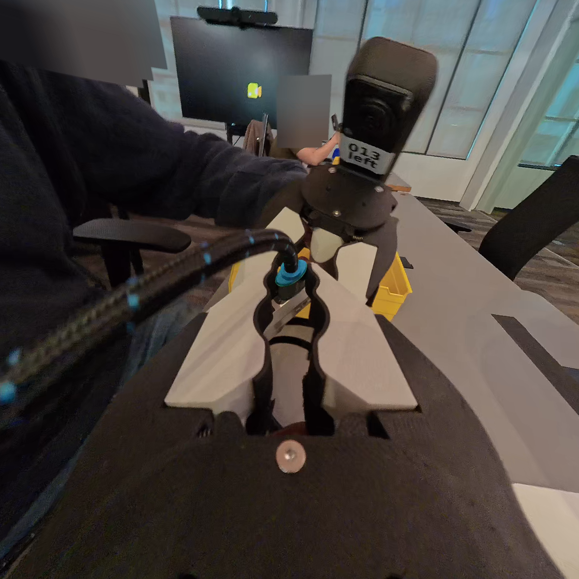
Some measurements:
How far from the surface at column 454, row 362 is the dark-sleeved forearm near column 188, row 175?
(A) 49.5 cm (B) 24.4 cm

A

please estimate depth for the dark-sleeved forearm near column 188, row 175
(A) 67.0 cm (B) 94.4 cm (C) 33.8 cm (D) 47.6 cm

C

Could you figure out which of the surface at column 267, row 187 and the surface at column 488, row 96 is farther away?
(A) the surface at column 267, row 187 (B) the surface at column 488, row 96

B

